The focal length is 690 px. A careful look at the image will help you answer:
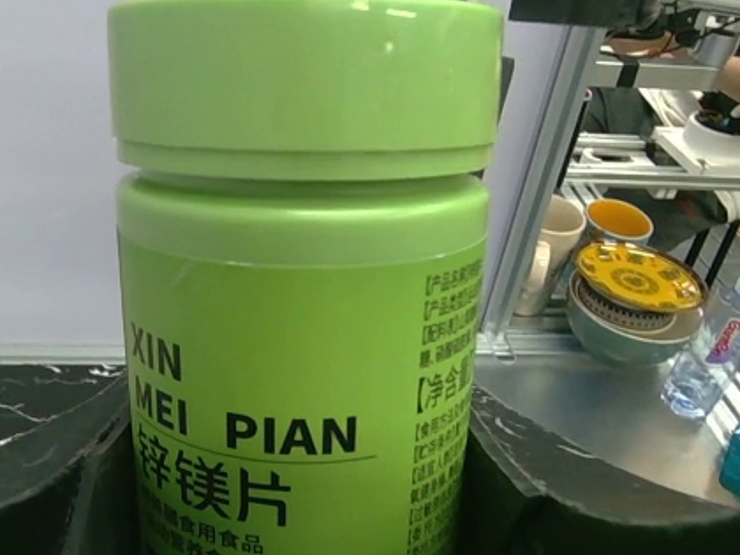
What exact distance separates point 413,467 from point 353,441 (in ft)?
0.035

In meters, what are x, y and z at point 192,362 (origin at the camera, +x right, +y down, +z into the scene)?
(-0.021, 0.010, 0.078)

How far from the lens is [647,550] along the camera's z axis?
50 millimetres

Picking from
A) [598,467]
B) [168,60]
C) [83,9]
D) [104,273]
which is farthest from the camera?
[104,273]

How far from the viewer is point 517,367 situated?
838 millimetres

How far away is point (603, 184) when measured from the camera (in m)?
1.213

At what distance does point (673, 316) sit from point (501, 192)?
0.775 ft

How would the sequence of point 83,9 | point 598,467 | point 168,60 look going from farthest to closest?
point 83,9
point 598,467
point 168,60

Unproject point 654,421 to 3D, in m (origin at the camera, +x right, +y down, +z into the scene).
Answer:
(0.316, 0.161, 0.794)

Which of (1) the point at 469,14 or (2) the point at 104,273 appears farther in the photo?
(2) the point at 104,273

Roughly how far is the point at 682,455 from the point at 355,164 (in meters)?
0.795

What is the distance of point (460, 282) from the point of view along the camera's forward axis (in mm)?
84

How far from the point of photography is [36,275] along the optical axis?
0.747 m

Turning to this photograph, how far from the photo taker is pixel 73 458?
83mm

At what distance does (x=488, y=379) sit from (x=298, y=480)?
754 millimetres

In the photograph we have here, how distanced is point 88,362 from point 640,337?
618 mm

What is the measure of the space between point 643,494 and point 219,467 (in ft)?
0.159

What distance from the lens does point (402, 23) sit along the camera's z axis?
67 millimetres

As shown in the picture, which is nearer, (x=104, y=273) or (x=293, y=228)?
(x=293, y=228)

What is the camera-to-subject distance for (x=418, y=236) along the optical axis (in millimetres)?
76

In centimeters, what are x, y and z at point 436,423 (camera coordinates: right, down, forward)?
(0.8, 1.9, 8.8)

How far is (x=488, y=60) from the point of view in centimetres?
7.9

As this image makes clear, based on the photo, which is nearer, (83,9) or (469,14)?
(469,14)
